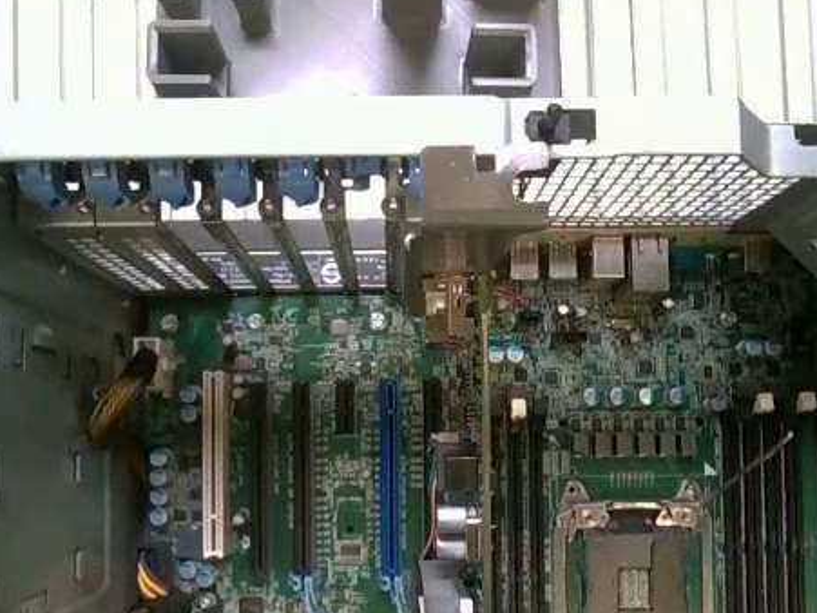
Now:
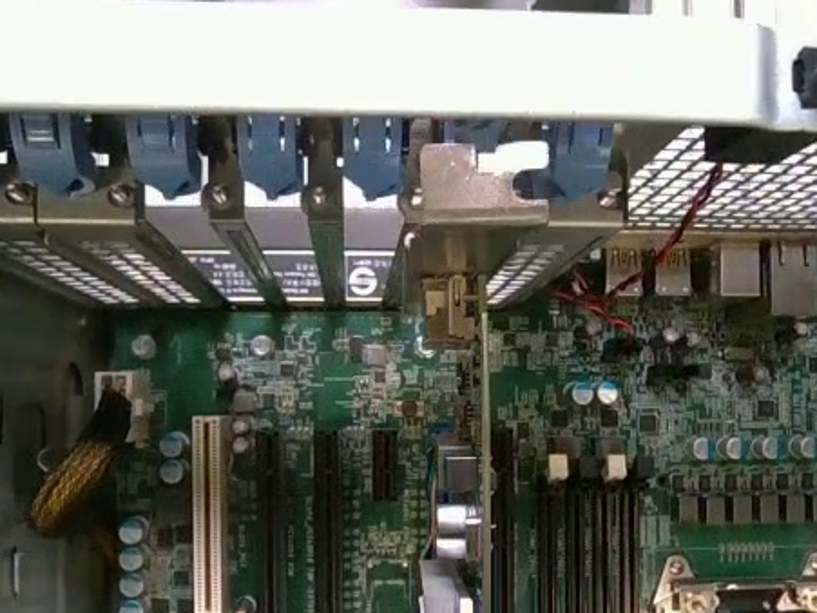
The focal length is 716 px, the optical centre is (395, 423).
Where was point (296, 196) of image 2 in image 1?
[255, 206]
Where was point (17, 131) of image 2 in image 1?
[85, 170]
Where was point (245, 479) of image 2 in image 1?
[242, 420]
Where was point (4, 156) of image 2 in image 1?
[77, 185]
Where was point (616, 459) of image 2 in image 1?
[518, 403]
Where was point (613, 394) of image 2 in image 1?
[520, 355]
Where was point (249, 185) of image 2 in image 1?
[225, 200]
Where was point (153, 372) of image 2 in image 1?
[176, 342]
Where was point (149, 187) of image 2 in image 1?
[164, 202]
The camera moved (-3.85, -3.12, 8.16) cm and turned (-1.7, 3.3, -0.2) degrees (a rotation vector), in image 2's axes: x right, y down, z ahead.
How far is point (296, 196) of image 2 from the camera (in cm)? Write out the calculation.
Same point in image 1: (255, 206)
Lens distortion: small
Corrected for the turn = (255, 206) rotated by (1.7, -3.3, 0.2) degrees = (211, 179)
Disparity in x = 211 − 296 = -85 px
Pixels from centre = 211 − 395 = -184 px
Depth = (focal length × move right − pixels from centre × move ahead) ÷ disparity = (716 × (-3.85) − (-184) × 8.16) ÷ (-85) = (-2756.6 − (-1501.44)) ÷ (-85) = -1255.16 ÷ (-85) = 14.8 cm
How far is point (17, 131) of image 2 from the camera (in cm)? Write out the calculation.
Same point in image 1: (85, 170)
Lens distortion: small
Corrected for the turn = (85, 170) rotated by (1.7, -3.3, 0.2) degrees = (32, 137)
Disparity in x = 32 − 17 = 15 px
Pixels from centre = 32 − 395 = -363 px
Depth = (focal length × move right − pixels from centre × move ahead) ÷ disparity = (716 × (-3.85) − (-363) × 8.16) ÷ 15 = (-2756.6 − (-2962.08)) ÷ 15 = 205.48 ÷ 15 = 13.7 cm
